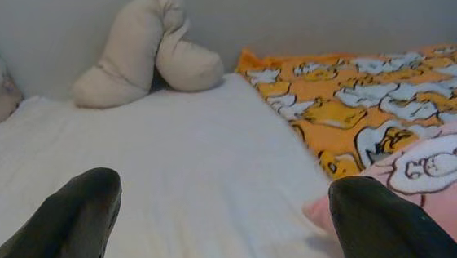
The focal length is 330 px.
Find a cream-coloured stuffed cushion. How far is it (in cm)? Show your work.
Location: (147, 53)
Opposite edges: (133, 1), (149, 91)
Apparent size = √((149 − 133)² + (91 − 1)²) = 91 px
True size ≈ 28.2 cm
Depth = focal length × true size / apparent size = 330 × 28.2 / 91 = 102.3 cm
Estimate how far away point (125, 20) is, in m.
1.028
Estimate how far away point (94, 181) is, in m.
0.092
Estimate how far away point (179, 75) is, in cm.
104.4
